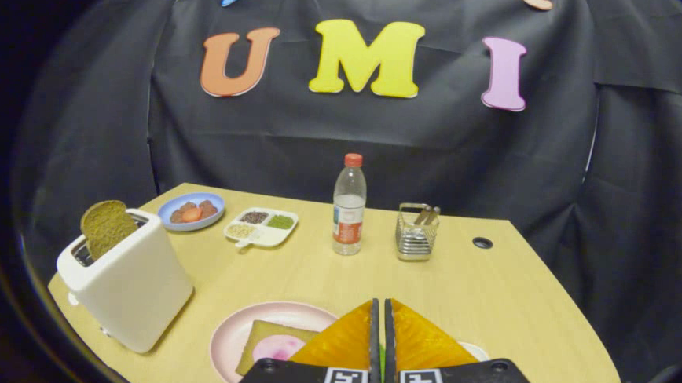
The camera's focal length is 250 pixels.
If you measured straight from the spot at pixel [333, 311] to the spot at pixel [356, 353] with a ruler, what would you get in m?
=> 0.315 meters
What depth would a depth sensor at the camera report for the spot at pixel [447, 46] in m?
=> 0.635 meters
Depth to the spot at pixel [333, 311], please. [m]
=> 0.364 meters
What is the true 3D distance from the spot at pixel [383, 264] to the spot at pixel [300, 37] in m?
=> 0.835 meters
Estimate the camera's range to the spot at pixel [300, 37]. [m]
=> 0.703 meters
Which of the spot at pixel [356, 353] and the spot at pixel [292, 268] is at the greater distance from the camera?
=> the spot at pixel [292, 268]
Measured from the camera, is the spot at pixel [383, 264] farther than the spot at pixel [453, 64]?
=> no
Can you estimate how far the spot at pixel [447, 46] is from the spot at pixel [453, 64] in m?
=> 0.078 meters
